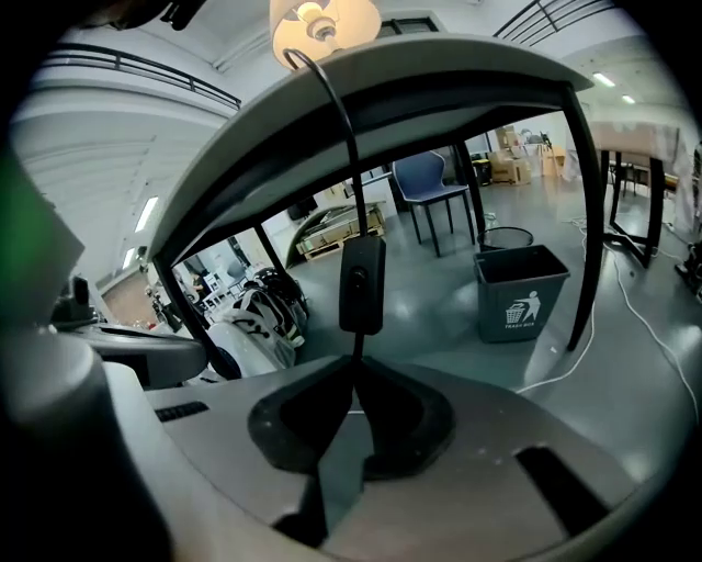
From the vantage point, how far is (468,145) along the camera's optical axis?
2644 millimetres

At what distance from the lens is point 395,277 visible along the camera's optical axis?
1.142 m

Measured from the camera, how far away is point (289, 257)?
8.144ft

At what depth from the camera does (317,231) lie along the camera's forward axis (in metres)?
2.364

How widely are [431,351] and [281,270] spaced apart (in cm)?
86.9

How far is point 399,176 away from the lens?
1.211 meters

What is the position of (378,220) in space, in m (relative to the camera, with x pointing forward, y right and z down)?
(2.107, 0.313, -0.737)

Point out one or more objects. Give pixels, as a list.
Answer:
- cord (336, 99)

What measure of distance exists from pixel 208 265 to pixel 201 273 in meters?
0.331

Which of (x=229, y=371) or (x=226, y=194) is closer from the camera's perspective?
(x=226, y=194)

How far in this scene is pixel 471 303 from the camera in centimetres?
67.9

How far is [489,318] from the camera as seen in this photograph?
1.412 ft

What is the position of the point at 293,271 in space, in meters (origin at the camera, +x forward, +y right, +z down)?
(2.301, -0.883, -0.067)

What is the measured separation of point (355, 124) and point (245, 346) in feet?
2.500

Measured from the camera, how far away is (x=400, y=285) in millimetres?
1030

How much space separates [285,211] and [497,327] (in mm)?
3341

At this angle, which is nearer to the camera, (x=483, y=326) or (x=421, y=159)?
(x=483, y=326)

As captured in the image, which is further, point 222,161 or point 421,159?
point 421,159
